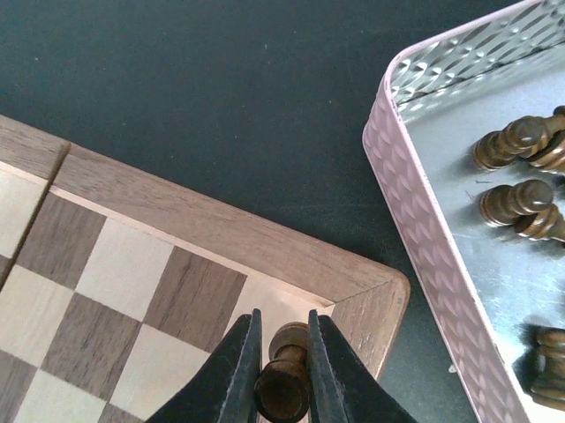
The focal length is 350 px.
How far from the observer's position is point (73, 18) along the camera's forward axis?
0.178m

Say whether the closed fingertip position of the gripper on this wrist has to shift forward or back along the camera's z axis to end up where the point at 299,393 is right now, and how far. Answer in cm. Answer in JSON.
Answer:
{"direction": "back", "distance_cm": 2.8}

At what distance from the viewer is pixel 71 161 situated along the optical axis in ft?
0.454

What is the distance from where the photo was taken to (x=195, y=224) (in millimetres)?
130

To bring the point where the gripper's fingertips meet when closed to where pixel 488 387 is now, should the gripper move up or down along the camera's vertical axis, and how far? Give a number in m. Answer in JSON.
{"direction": "down", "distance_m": 0.021}

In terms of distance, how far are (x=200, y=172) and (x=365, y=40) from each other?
98mm

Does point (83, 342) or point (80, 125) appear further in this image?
point (80, 125)

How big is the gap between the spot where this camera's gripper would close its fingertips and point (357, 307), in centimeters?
3.5

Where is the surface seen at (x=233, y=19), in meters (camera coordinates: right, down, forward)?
(-0.025, -0.096, 0.169)

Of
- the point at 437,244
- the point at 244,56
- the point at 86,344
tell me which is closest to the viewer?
the point at 437,244

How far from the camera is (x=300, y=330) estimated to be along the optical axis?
0.096 metres

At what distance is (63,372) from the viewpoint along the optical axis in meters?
0.126

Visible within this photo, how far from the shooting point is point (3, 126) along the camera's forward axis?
144 mm

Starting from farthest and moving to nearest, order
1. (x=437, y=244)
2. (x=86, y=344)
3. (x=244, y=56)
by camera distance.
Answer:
(x=244, y=56), (x=86, y=344), (x=437, y=244)

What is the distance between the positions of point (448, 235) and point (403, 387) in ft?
0.247

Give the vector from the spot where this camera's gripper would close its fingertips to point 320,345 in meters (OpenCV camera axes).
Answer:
(0.007, -0.006, -0.024)

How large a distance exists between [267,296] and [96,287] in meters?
0.065

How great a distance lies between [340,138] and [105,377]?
0.133m

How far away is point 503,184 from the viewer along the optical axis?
0.442 ft

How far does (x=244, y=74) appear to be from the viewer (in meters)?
0.164

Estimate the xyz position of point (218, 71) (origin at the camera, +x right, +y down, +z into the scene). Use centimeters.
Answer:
(-3.1, -6.8, 16.6)

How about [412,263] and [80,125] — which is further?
[80,125]

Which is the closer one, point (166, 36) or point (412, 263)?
point (412, 263)

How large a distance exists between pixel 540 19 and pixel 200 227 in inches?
5.57

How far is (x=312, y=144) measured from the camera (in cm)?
15.6

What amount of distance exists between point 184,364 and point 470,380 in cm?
10.3

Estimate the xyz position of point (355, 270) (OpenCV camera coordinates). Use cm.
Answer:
(2.5, 2.0, 12.2)
